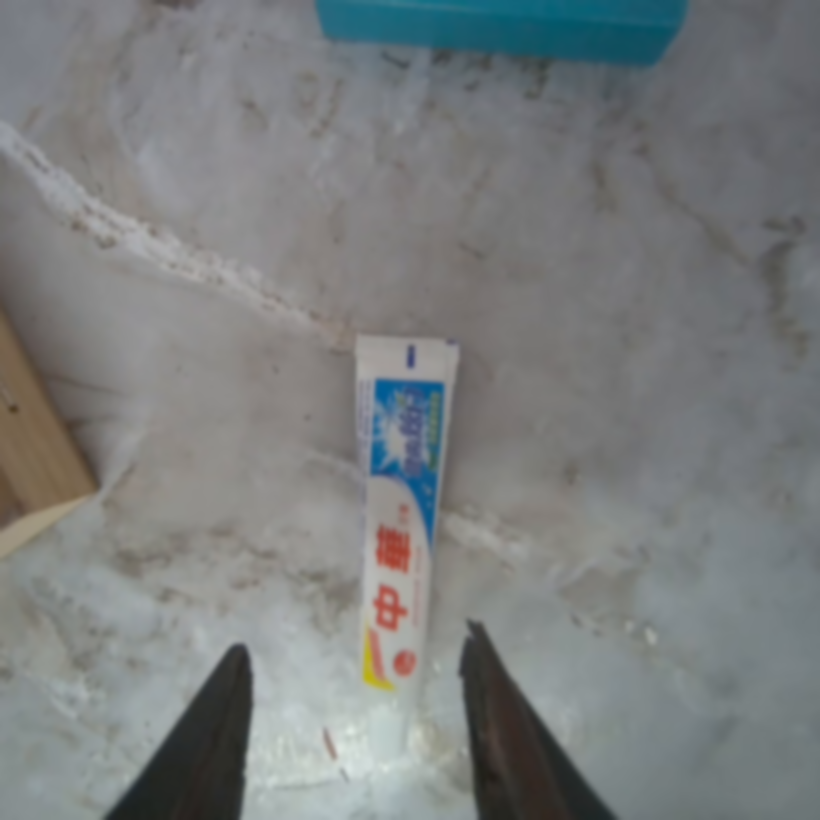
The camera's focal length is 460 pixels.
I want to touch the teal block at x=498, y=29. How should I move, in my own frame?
Move the gripper 0.03 m to the right, 0.12 m up and 0.08 m forward.
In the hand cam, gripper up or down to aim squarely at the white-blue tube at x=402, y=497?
The gripper should go up.
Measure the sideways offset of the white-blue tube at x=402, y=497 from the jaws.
About 0.01 m to the right.
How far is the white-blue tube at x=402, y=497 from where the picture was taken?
0.12 m or so.
